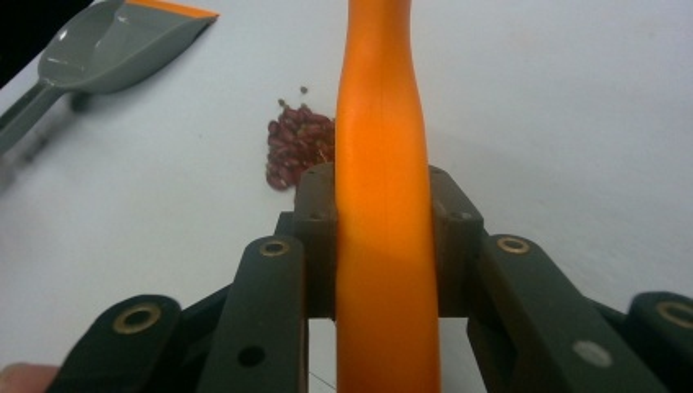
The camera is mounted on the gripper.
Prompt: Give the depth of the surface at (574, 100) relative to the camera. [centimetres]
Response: 19.0 centimetres.

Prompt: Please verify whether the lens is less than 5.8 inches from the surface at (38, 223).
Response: No.

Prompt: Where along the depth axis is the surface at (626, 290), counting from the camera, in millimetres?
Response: 146 millimetres.

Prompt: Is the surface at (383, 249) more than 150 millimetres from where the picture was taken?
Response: No.

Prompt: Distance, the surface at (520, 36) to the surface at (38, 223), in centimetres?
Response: 39.8 centimetres.

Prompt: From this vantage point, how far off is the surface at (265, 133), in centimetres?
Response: 25.7 centimetres.

